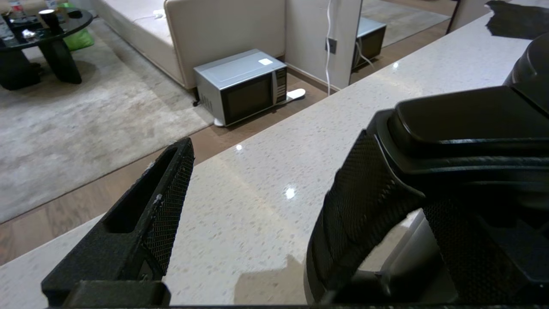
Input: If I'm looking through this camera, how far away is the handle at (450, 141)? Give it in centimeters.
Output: About 7.7 cm.
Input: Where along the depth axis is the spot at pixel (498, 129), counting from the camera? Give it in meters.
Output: About 0.078 m.
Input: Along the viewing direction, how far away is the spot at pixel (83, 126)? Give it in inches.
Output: About 66.1 in.
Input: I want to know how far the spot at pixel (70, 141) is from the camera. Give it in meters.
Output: About 1.578 m.
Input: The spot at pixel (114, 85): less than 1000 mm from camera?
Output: No.
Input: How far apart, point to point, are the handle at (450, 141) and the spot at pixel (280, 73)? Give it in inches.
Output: About 64.2 in.
